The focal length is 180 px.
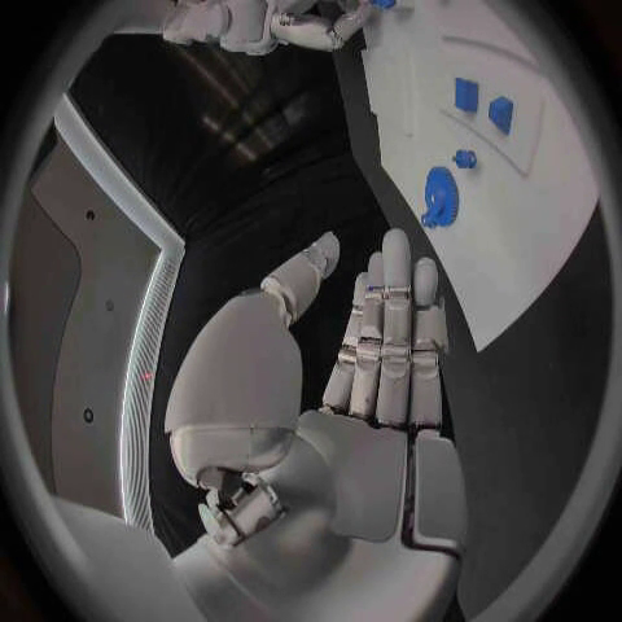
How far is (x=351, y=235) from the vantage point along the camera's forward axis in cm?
75.1

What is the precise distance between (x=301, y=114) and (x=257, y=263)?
2.450 feet

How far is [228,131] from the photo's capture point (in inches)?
30.80

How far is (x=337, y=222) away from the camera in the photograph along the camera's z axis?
798 millimetres

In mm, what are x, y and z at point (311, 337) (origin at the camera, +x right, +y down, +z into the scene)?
(-9, 85, 699)

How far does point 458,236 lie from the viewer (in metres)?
0.163

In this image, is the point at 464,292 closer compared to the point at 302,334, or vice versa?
the point at 464,292

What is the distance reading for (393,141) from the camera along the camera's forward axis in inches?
9.77

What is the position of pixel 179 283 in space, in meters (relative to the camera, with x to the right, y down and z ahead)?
(-1.177, -0.195, 1.272)

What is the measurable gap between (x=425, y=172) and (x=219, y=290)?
109.2cm

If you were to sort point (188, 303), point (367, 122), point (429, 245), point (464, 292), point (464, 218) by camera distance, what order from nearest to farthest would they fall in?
point (464, 218)
point (464, 292)
point (429, 245)
point (367, 122)
point (188, 303)

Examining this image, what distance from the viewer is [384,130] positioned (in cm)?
26.4

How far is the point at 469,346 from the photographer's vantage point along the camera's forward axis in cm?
18.6

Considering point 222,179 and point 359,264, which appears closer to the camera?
point 359,264

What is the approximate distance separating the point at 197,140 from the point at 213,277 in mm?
753

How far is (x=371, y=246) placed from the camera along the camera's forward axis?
27.65 inches

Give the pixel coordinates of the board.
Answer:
(544,248)

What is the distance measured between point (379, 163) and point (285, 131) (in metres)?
0.810
